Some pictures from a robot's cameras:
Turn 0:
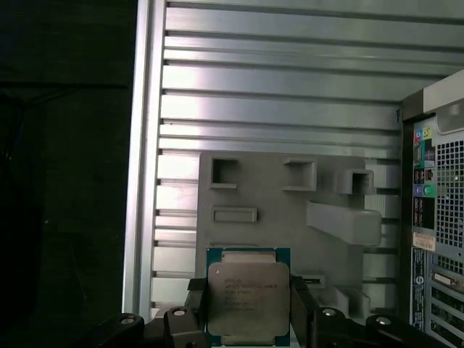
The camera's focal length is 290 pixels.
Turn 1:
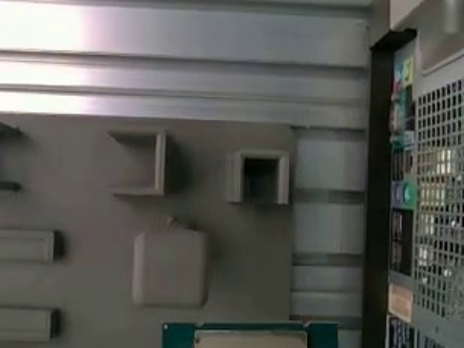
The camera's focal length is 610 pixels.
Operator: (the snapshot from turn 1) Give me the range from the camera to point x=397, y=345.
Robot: 36 cm.
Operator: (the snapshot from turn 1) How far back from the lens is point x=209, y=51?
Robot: 38 cm.
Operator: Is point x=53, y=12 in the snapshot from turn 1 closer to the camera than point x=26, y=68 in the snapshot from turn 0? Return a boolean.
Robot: True
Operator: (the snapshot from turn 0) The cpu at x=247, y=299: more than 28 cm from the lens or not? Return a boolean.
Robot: False
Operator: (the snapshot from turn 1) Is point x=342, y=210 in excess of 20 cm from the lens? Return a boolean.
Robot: True
